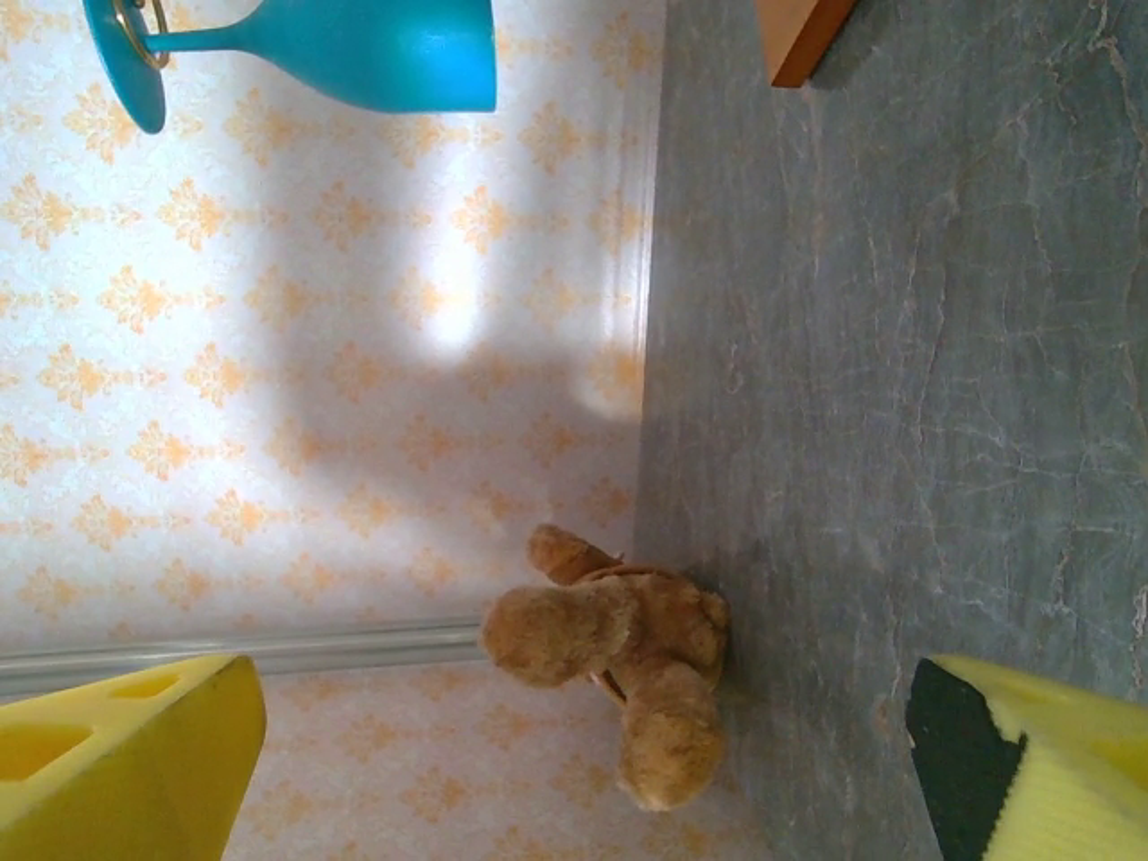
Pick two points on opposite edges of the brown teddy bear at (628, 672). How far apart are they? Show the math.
Real span ≈ 15.2 cm
Opposite edges: (497, 601), (720, 723)
Apparent span = √((720 − 497)² + (723 − 601)²) = 254 px
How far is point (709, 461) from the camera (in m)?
0.533
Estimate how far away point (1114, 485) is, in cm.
20.4
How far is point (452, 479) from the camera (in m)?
0.718
